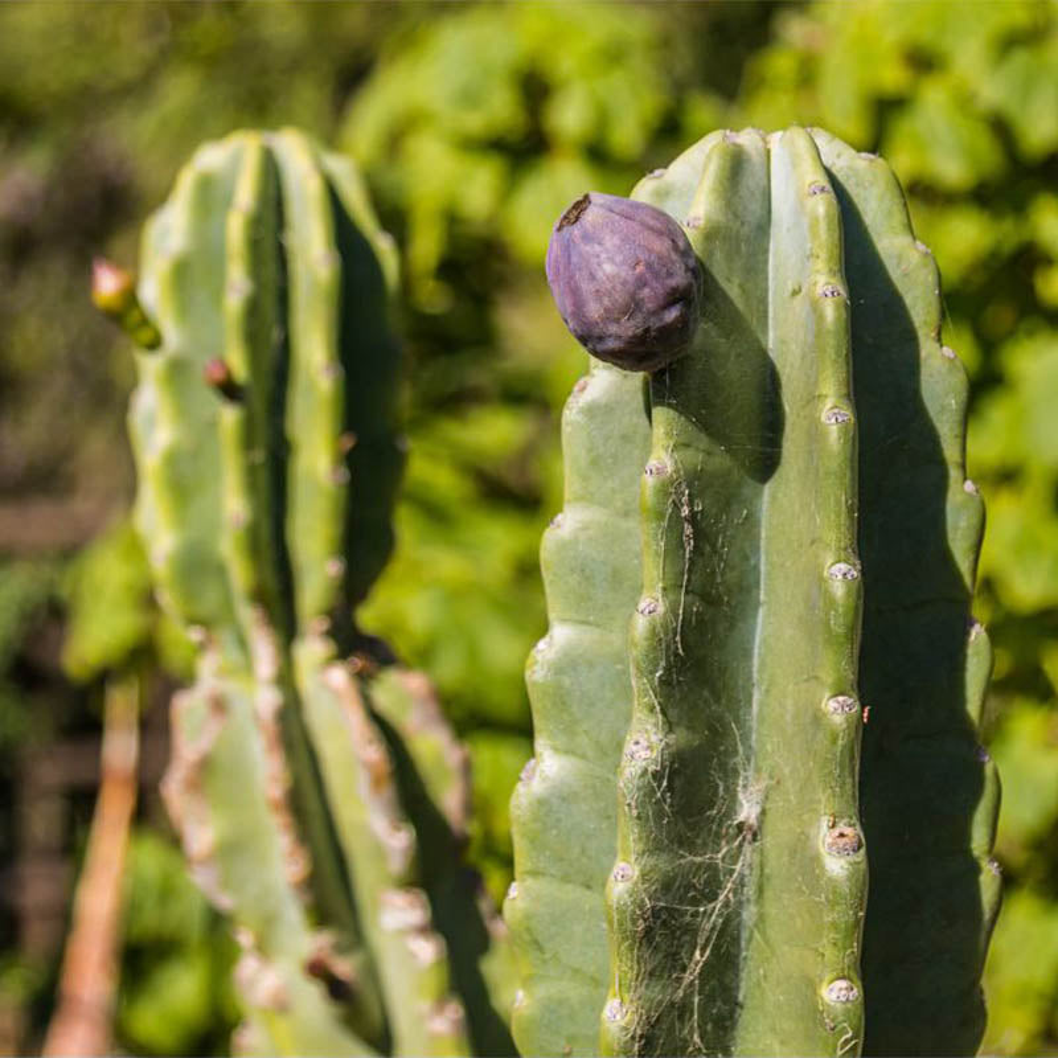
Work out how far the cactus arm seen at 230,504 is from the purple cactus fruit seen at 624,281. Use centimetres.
22.8 centimetres

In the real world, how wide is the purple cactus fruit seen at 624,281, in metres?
0.034 metres

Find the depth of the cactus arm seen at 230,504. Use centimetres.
73.5 centimetres

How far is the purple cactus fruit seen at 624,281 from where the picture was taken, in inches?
21.5 inches

